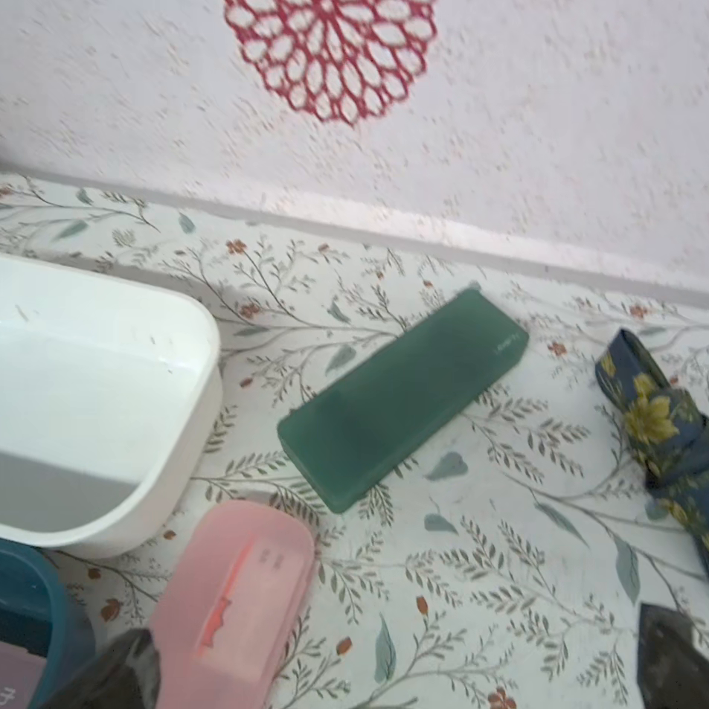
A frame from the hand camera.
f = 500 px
1. I'm about to grab the green case at pixel [347, 436]. How wide is it in inches?
Looks like 2.8 inches.
2. What's the span of the green case at pixel [347, 436] along its longest direction in inches?
I'd say 7.7 inches.
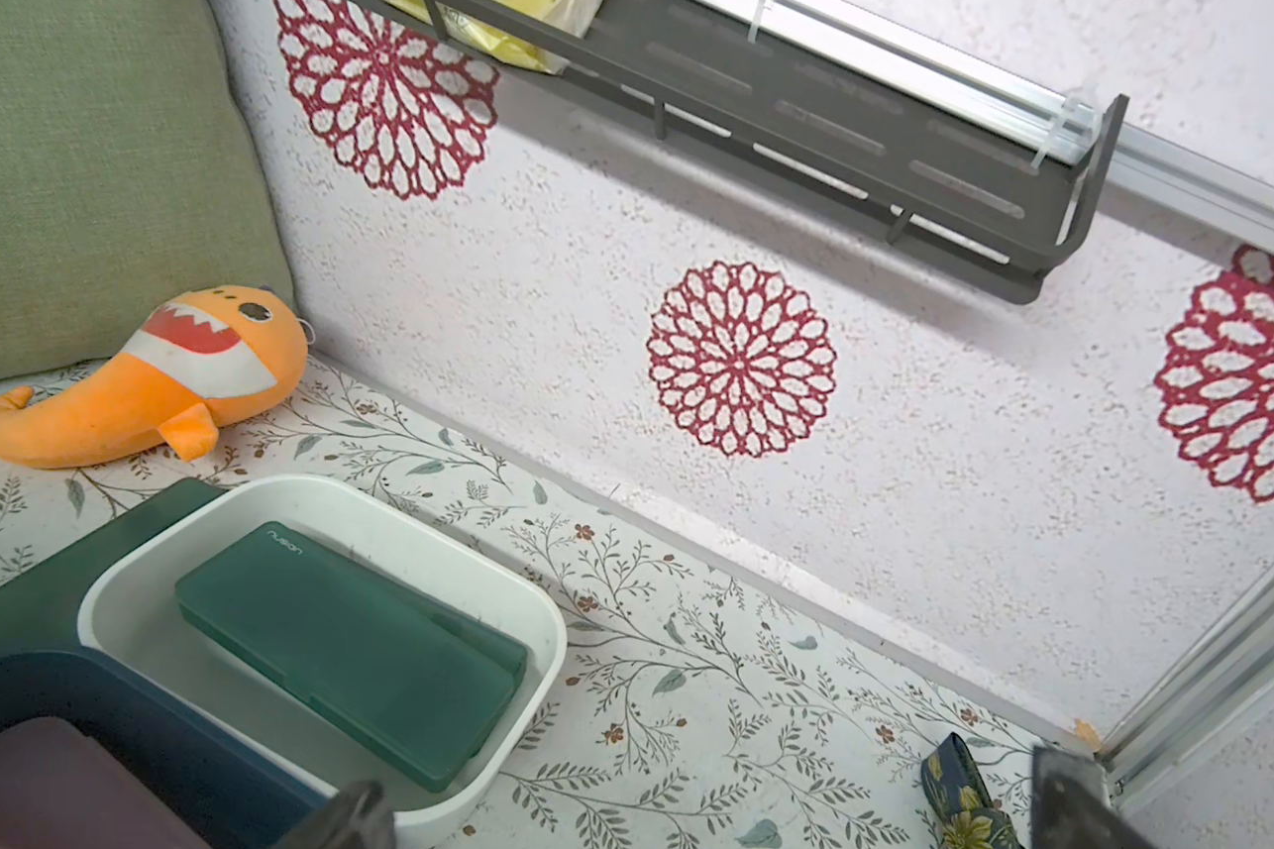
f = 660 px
3. What's the span of the dark green case at pixel [373, 651] along its longest direction in inches?
I'd say 8.0 inches.
